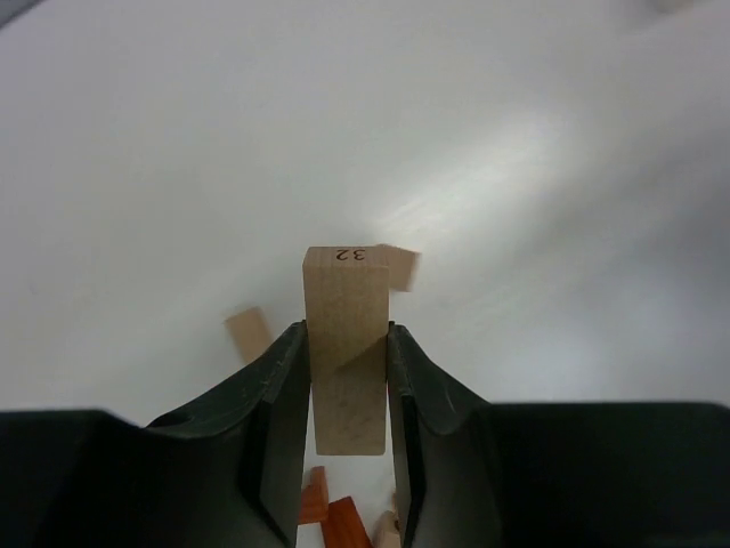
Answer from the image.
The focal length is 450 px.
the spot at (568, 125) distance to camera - 14 inches
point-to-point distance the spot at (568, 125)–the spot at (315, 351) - 12 inches
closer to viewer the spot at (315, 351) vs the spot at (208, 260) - The spot at (315, 351)
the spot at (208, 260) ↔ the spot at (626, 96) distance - 14 inches
